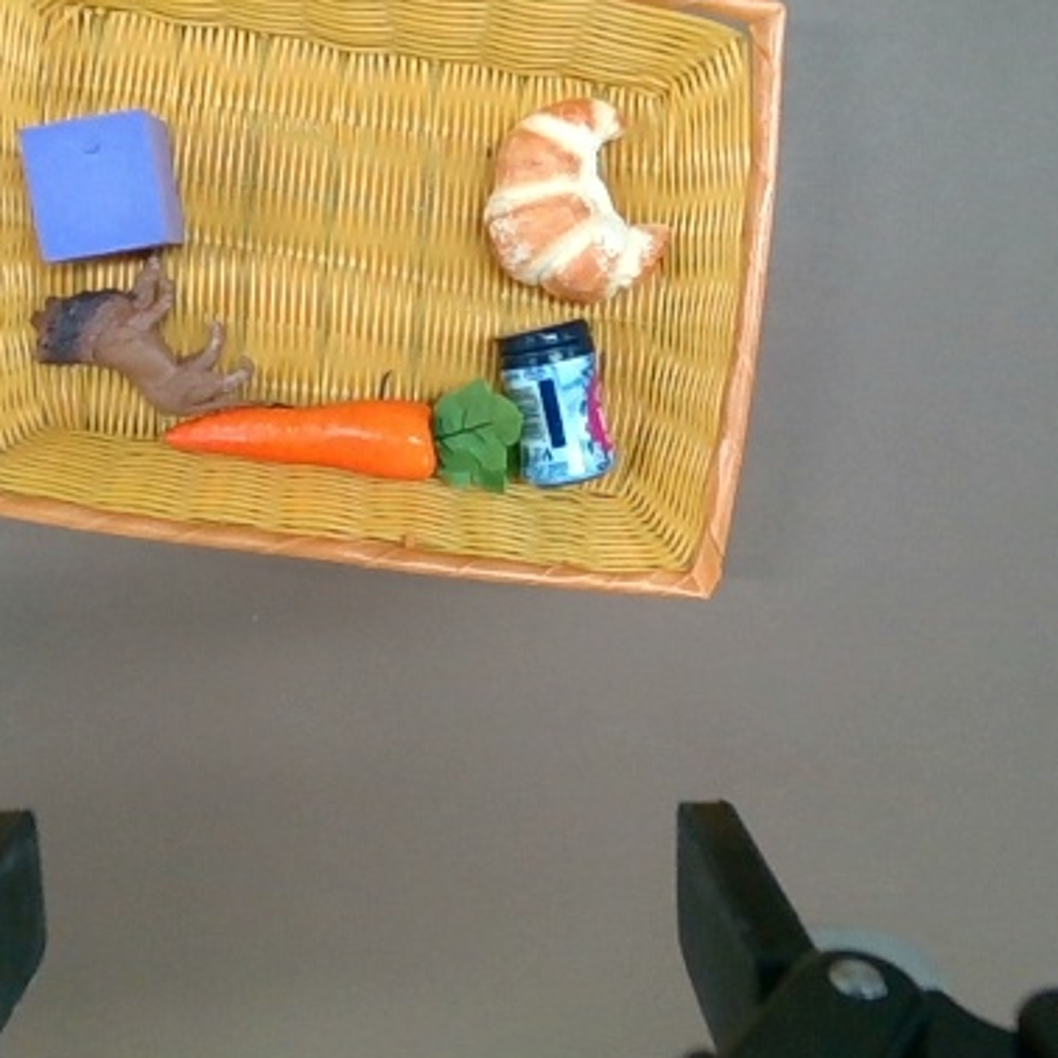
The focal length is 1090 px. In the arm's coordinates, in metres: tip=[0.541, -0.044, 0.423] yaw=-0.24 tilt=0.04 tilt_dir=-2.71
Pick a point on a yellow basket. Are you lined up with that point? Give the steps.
Yellow basket: pixel (337, 85)
Where the gripper would land: (428, 438)
Gap right in the image: about -0.043 m
Gap up in the image: about 0.178 m
Image right, in the arm's axes = (cos(yaw), sin(yaw)) = (cos(-0.24), sin(-0.24)) = (0.971, -0.238)
Image up, in the arm's axes = (-sin(yaw), cos(yaw)) = (0.238, 0.971)
Move = gap right * image right + gap up * image up = -0.043 * (0.971, -0.238) + 0.178 * (0.238, 0.971) = (0.001, 0.183) m
Goal = tip + move = (0.541, -0.044) + (0.001, 0.183) = (0.542, 0.139) m
Length of the move = sqrt(0.001^2 + 0.183^2) = 0.183 m
Lined up (within 0.02 m)? 0.183 >= 0.02, so no
